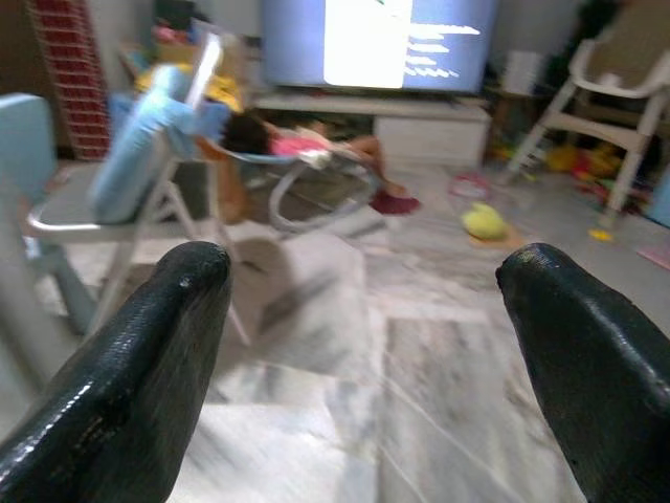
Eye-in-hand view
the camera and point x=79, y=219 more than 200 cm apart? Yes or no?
no
